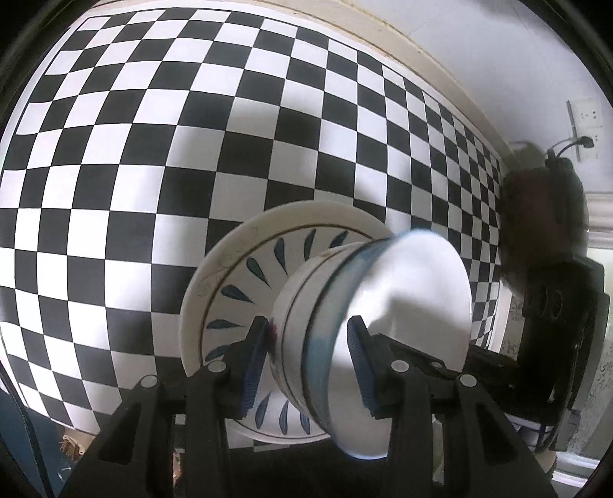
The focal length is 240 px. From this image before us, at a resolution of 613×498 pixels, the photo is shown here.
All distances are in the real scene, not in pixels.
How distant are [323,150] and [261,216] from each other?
0.364ft

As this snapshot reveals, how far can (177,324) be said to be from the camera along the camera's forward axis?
0.538 feet

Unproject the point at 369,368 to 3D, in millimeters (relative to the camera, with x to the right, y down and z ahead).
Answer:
(23, 40, 78)

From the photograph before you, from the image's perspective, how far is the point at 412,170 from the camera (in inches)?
10.28

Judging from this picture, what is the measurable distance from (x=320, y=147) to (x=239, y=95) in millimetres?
94

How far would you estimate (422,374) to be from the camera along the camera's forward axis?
71mm

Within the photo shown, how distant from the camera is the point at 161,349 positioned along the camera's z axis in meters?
0.16

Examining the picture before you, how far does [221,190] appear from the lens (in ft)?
0.57

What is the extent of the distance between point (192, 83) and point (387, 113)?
0.23 m

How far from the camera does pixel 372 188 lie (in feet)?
0.77

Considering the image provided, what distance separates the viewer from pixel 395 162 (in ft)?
0.82

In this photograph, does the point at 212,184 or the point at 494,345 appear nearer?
the point at 212,184

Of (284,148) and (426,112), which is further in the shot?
(426,112)

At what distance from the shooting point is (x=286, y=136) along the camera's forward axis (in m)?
0.19

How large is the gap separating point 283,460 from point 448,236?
1.244ft

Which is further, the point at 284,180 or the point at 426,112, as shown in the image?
the point at 426,112

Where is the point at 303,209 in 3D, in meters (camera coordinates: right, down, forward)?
(-0.003, -0.034, 0.153)

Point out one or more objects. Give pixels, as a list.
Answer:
- black-and-white checkered table (114,153)
